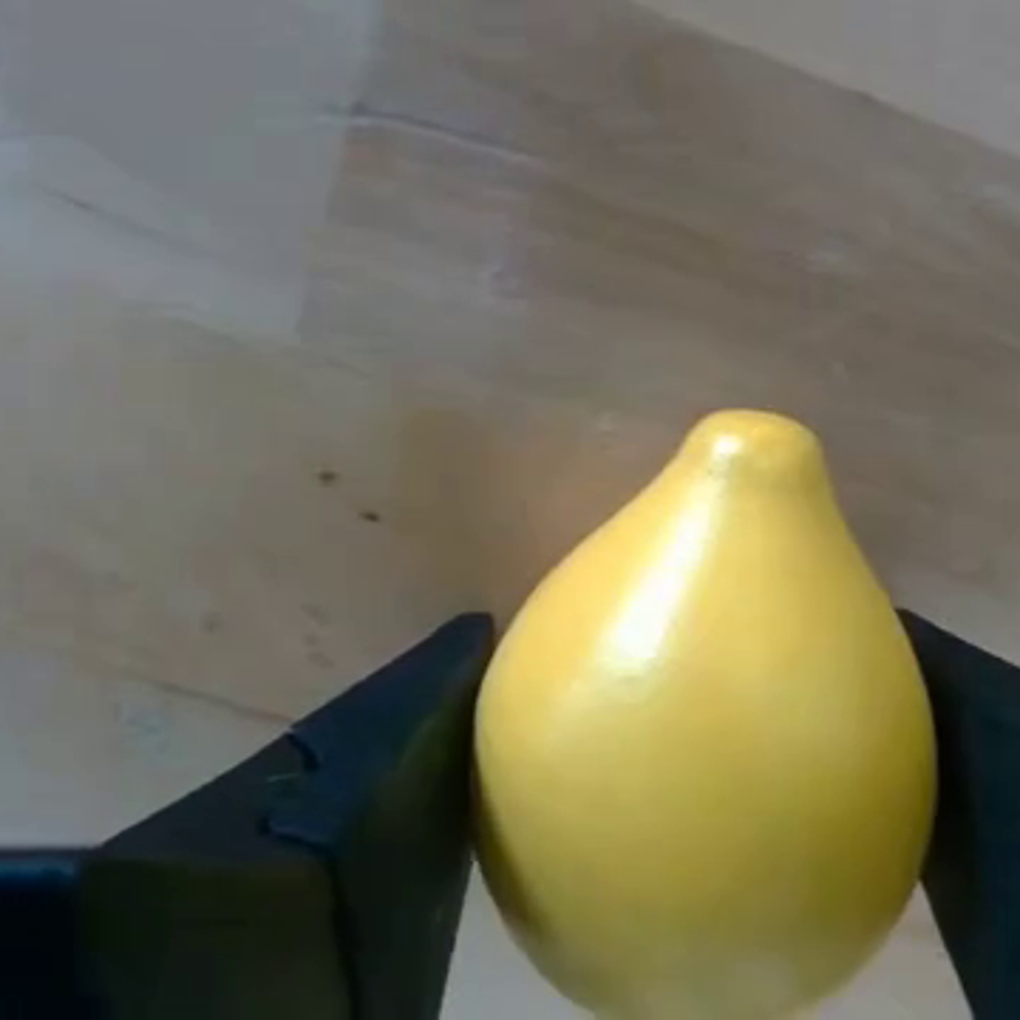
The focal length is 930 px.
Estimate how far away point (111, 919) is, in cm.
3.8
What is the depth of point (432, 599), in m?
0.105
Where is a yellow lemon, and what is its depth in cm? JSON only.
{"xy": [704, 740], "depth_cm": 7.6}
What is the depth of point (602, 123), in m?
0.088
